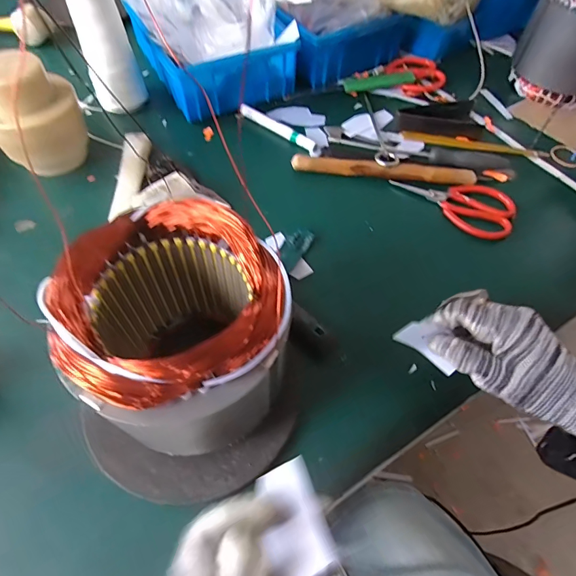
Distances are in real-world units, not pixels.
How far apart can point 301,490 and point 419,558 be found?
32.9cm

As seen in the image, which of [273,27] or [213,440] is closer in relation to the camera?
[213,440]

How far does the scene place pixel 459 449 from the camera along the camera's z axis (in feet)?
3.272

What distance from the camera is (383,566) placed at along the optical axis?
17.09 inches

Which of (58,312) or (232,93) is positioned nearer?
(58,312)

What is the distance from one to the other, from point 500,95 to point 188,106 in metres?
0.517

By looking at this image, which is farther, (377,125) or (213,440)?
(377,125)

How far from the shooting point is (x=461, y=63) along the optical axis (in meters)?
0.720

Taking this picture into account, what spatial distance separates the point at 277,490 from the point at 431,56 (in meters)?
0.753

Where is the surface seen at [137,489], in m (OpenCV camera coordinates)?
(-0.123, 0.164, 0.317)

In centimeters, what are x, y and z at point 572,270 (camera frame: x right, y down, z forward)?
(33.8, -2.1, 46.4)

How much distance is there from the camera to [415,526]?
480mm

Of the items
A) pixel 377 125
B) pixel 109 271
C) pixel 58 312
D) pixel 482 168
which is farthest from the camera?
pixel 377 125

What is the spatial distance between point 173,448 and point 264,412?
2.97 inches

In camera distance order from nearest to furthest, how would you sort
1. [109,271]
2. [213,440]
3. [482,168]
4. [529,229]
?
[109,271] → [213,440] → [529,229] → [482,168]

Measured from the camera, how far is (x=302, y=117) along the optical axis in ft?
2.037

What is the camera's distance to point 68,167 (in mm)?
517

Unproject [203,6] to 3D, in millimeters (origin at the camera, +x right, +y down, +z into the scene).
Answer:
(-136, -455, 631)

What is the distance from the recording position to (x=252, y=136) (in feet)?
1.950

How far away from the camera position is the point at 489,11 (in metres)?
0.735

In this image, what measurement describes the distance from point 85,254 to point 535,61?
742 mm

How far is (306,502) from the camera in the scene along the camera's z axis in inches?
8.38

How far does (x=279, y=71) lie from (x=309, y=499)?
58.8 centimetres
